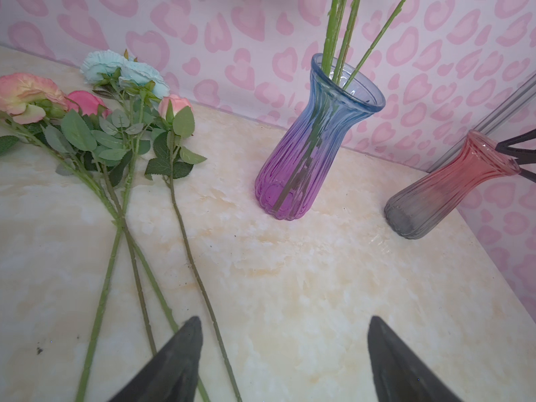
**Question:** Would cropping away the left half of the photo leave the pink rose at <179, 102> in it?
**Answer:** No

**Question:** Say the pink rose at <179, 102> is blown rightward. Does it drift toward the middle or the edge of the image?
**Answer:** The middle

